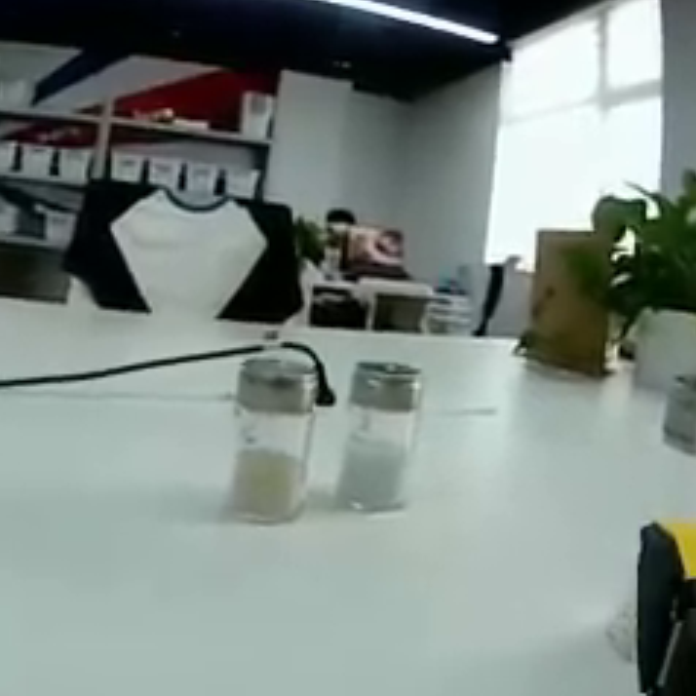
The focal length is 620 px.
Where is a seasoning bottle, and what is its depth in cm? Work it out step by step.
Position in the image: (276, 390)
Edges: (239, 437), (309, 442)
Size in pixels = sqrt((309 - 239)^2 + (442 - 437)^2) = 70 px
Real size: about 3.9 cm
Depth = focal length * real size / size in pixels = 620 * 3.9 / 70 = 34.5 cm
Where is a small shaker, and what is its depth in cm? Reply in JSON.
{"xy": [387, 390], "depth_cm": 36.8}
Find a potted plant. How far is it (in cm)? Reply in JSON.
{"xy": [691, 255], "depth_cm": 84.0}
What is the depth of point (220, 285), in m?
1.23
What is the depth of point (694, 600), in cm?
7.2
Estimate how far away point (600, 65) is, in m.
3.40
